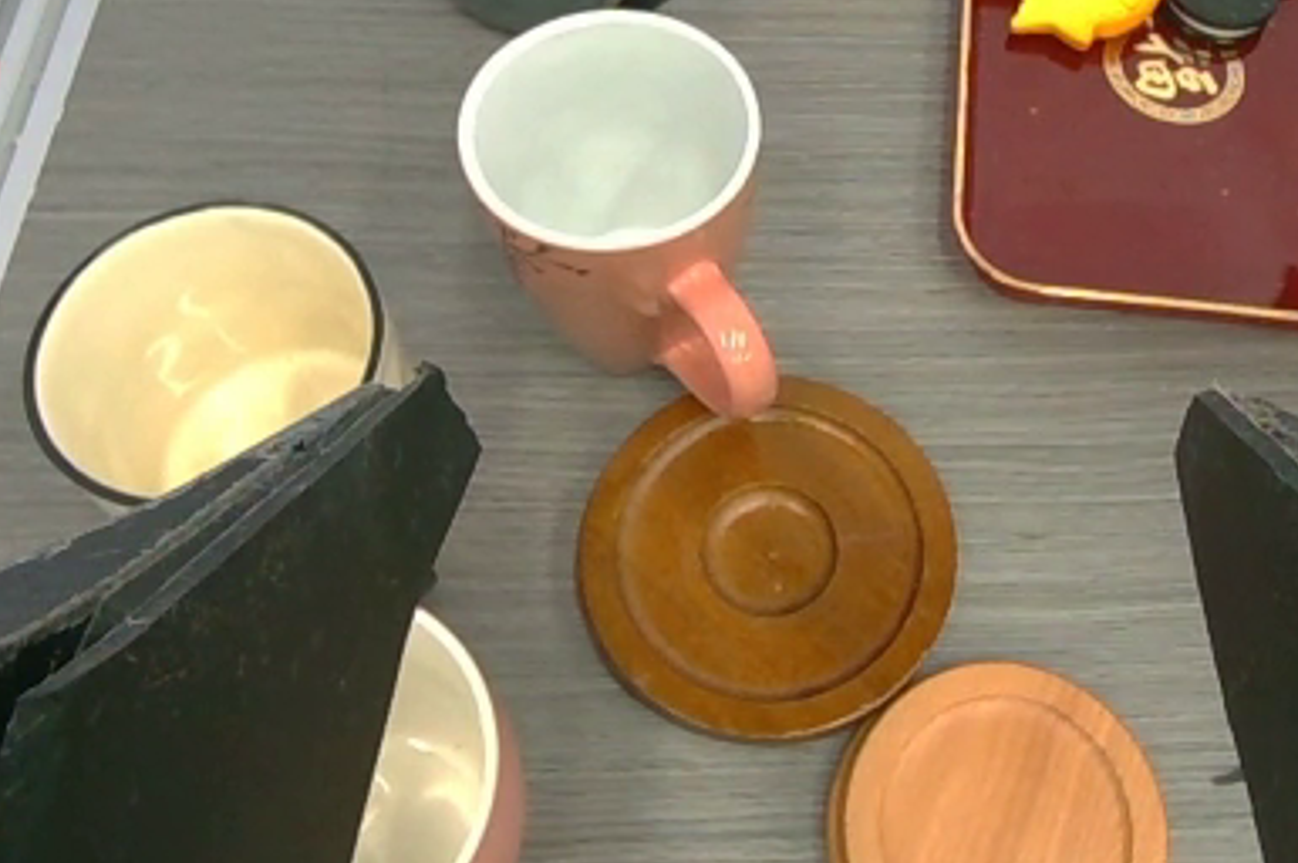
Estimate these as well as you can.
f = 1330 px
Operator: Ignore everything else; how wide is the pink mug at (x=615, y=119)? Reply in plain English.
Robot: Best guess: 66 millimeters.
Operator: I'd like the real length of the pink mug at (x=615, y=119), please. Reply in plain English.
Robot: around 109 millimeters
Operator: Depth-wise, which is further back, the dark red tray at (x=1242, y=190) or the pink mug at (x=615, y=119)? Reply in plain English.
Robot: The dark red tray is farther.
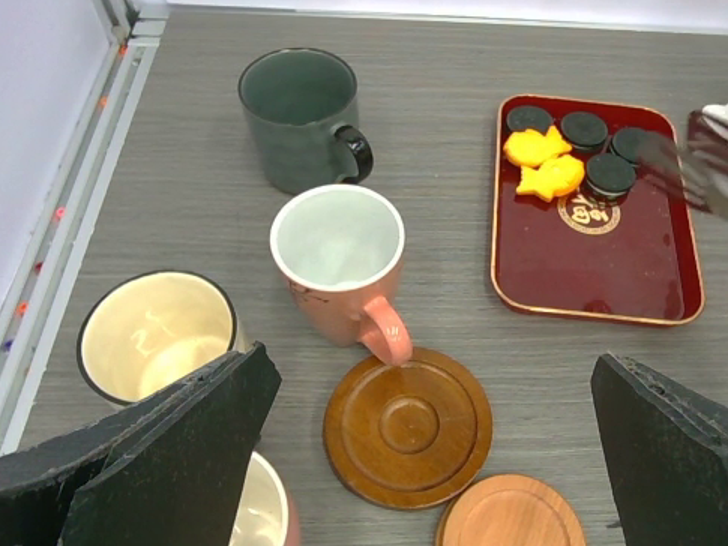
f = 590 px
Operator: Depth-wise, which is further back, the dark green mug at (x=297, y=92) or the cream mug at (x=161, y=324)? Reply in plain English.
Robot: The dark green mug is farther.
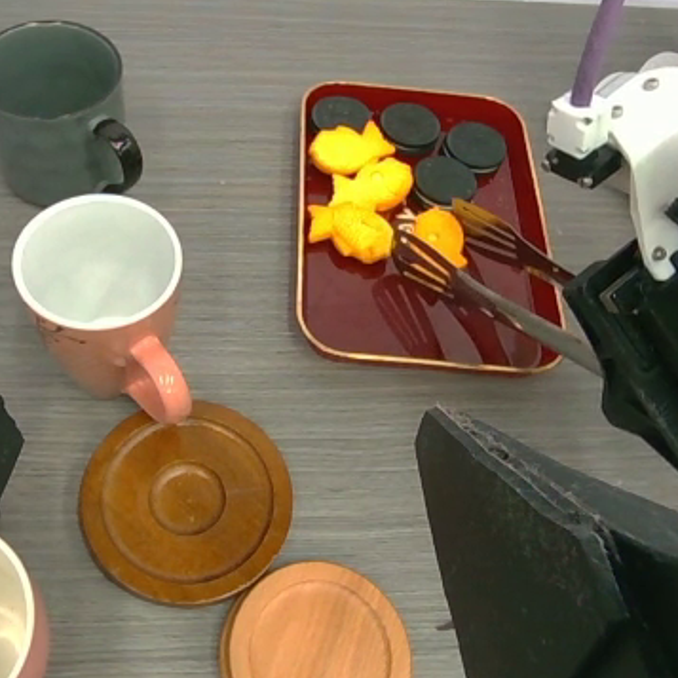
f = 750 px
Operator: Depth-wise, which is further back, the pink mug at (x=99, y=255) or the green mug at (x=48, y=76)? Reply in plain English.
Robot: The green mug is farther.
